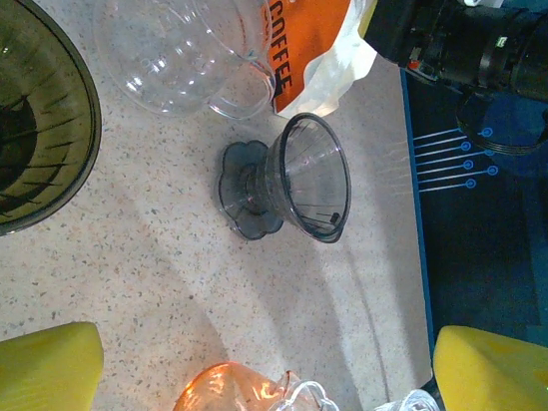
Find the depth of point (480, 47).
A: 560mm B: 282mm
Answer: B
How far from point (345, 55) is point (233, 203)?
A: 183mm B: 122mm
Answer: A
Taking depth into account, what's the distance between point (411, 13) and point (425, 107)?
A: 371mm B: 255mm C: 540mm D: 786mm
Answer: C
How far does point (233, 203) lie from the point of view of this shot?
A: 223mm B: 517mm C: 340mm
Answer: C
distance from camera to point (345, 55)?
A: 379mm B: 252mm C: 167mm D: 111mm
Answer: A
What depth would a depth sensor at the camera report for point (425, 107)?
A: 1627mm B: 808mm
Answer: B
